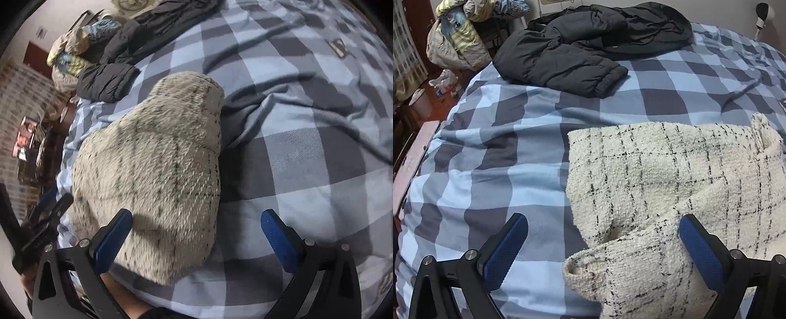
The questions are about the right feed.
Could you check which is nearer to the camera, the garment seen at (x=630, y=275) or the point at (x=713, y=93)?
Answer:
Pretty sure it's the garment seen at (x=630, y=275).
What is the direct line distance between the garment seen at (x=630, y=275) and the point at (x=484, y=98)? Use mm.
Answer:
approx 426 mm
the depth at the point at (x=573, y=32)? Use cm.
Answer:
Depth: 36.3 cm.
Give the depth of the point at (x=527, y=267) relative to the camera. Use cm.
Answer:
The point at (x=527, y=267) sits about 16.8 cm away.
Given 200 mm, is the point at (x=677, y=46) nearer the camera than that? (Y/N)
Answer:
N
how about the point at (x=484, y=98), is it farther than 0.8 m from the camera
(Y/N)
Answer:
N
